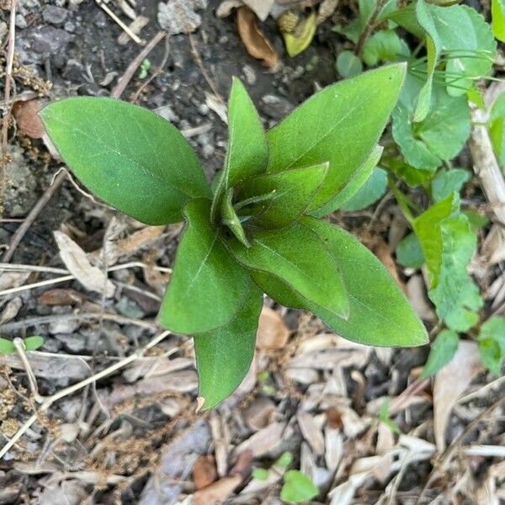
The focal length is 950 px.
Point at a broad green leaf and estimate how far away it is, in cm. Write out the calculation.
Position in the image: (364, 295)
Endpoints: (303, 222), (426, 342)
Size in pixels = sqrt((426 - 303)^2 + (342 - 222)^2) = 172 px
Physical size: about 5.4 cm
Depth = focal length * physical size / size in pixels = 950 * 5.4 / 172 = 29.8 cm
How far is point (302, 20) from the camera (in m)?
0.396
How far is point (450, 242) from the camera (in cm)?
37.9
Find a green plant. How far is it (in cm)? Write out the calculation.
Position in the image: (249, 215)
Endpoints: (44, 111), (424, 330)
Size in pixels = sqrt((424 - 44)^2 + (330 - 111)^2) = 439 px
Physical size: about 13.5 cm
Depth = focal length * physical size / size in pixels = 950 * 13.5 / 439 = 29.2 cm
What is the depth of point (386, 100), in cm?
28.3
